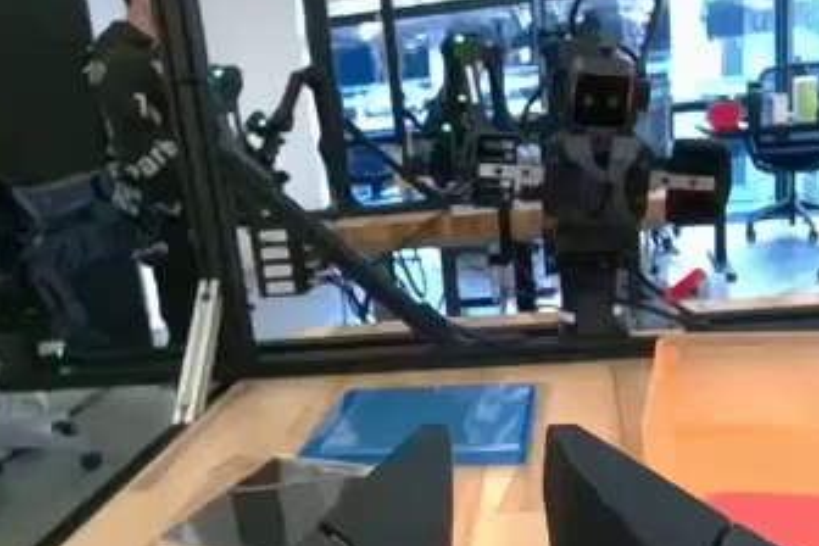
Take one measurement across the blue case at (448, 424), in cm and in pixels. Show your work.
Actual span ≈ 18.0 cm
Opposite edges: (320, 424), (532, 424)
Span in pixels = 532 − 320 = 212 px
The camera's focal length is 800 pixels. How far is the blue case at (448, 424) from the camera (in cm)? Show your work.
Distance = focal length × actual span ÷ span in pixels = 800 × 18.0 ÷ 212 = 67.9 cm
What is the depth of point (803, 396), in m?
0.58
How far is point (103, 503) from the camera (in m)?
0.58
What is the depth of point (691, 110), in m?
4.38
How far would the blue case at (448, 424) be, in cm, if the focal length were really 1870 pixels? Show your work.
Distance = focal length × actual span ÷ span in pixels = 1870 × 18.0 ÷ 212 = 158.8 cm
